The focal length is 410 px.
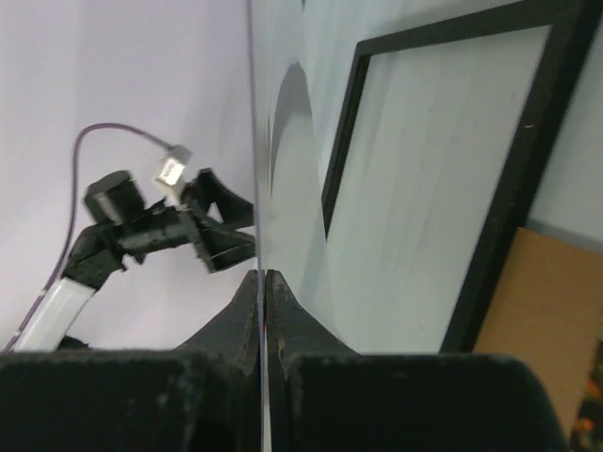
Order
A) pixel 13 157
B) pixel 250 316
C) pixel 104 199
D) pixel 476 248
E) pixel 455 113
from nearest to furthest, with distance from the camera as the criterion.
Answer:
pixel 250 316, pixel 476 248, pixel 455 113, pixel 104 199, pixel 13 157

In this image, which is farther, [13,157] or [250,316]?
[13,157]

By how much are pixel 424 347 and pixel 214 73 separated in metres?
0.73

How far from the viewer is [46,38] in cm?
76.4

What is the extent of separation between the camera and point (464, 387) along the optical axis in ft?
0.11

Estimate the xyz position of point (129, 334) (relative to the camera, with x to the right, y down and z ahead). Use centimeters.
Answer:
(-44.3, 28.0, 100.4)

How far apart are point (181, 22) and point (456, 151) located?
69.1 cm

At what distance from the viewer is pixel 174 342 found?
1055mm

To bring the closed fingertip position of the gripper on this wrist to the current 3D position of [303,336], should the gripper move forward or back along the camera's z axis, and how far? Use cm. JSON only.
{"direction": "back", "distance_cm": 6.6}

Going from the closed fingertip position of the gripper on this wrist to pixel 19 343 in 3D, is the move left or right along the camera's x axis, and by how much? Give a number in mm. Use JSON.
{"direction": "left", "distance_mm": 416}

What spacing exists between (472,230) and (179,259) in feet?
2.53

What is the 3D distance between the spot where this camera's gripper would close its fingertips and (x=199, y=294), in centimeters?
93.4

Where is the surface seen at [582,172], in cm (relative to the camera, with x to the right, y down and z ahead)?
(18.8, -3.6, 28.7)

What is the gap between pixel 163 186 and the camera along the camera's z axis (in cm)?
50.0

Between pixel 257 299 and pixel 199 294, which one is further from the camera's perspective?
pixel 199 294

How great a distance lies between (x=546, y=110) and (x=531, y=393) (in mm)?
334

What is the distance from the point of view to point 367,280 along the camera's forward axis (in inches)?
20.23

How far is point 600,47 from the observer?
0.940ft

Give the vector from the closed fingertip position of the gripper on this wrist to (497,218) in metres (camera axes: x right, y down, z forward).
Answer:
(0.170, -0.023, 0.190)

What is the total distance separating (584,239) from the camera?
280 millimetres

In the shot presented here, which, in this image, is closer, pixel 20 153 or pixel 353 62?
pixel 353 62

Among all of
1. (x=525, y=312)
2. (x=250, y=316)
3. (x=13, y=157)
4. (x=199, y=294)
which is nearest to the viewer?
(x=250, y=316)

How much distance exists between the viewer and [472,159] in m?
0.38

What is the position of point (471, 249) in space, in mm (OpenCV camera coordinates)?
(148, 20, 367)

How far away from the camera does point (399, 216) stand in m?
0.47

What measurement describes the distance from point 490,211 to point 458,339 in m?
0.11

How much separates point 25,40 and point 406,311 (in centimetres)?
86.1
